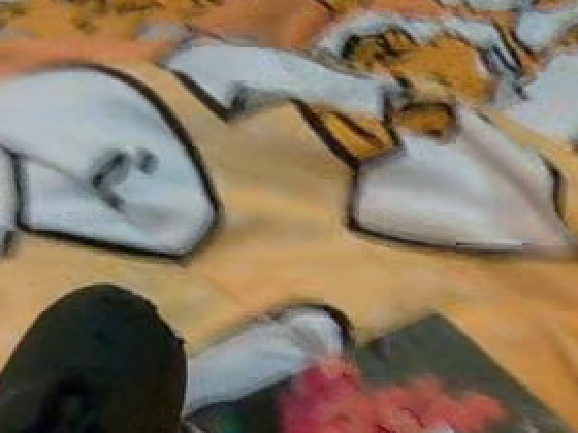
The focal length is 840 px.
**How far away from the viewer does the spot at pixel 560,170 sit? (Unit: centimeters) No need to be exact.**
Approximately 37 centimeters.

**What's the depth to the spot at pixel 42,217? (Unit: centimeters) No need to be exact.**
Approximately 36 centimeters.

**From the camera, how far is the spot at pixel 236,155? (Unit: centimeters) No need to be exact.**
Approximately 39 centimeters.

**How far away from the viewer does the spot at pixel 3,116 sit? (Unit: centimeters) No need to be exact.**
Approximately 40 centimeters.

